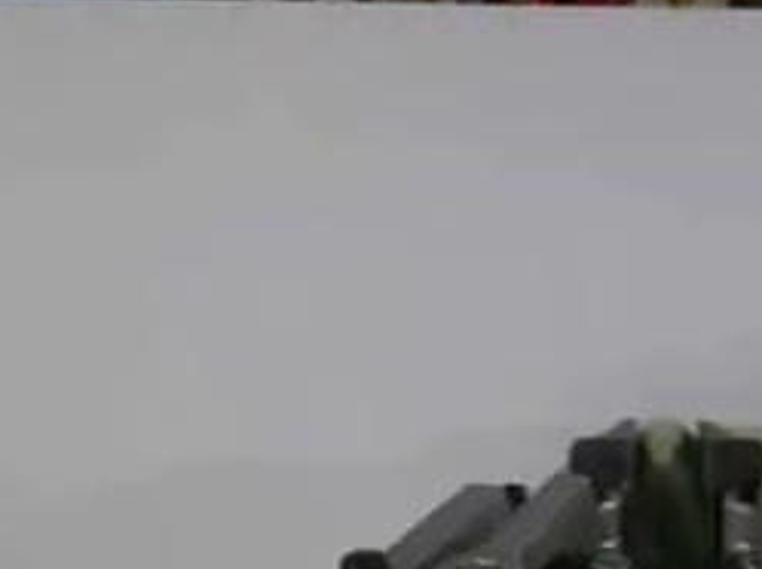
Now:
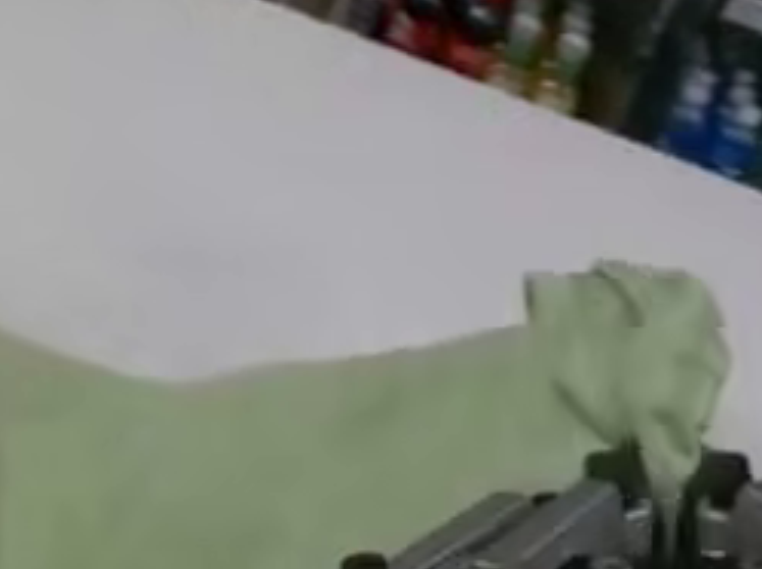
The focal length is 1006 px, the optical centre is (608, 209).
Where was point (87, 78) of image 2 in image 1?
[476, 229]
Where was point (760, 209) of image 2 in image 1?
out of view
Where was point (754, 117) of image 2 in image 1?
out of view
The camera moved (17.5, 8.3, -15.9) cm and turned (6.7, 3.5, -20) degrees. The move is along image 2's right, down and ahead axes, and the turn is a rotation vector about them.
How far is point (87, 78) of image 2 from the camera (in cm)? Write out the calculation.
In image 1: (476, 229)
Lens distortion: small
Corrected for the turn = (476, 229) rotated by (-6.7, -3.5, 20) degrees = (394, 288)
Parallax in x = 394 - 87 = 307 px
Pixels from centre = 394 - 608 = -214 px
Depth = (focal length · move right - pixels from centre · move ahead) / parallax = (1006 · 17.5 - (-214) · (-15.9)) / 307 = (17605 - 3402.6) / 307 = 14202.4 / 307 = 46.3 cm
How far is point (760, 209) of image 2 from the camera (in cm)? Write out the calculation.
In image 1: out of view, so can't triangulate
Depth ≈ 63.2 cm
